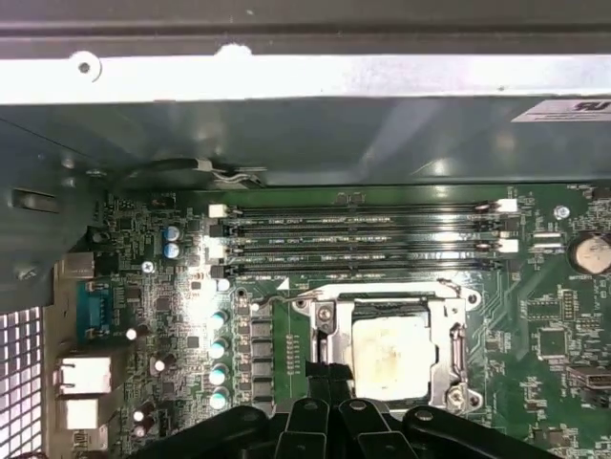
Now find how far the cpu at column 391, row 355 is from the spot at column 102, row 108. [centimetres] 18.1 cm.
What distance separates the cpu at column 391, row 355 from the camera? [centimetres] 20.1 cm.
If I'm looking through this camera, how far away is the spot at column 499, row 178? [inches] 7.5 in.
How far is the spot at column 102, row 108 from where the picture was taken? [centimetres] 6.1 cm.
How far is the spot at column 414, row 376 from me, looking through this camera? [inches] 7.9 in.
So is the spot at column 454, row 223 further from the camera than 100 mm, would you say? Yes.
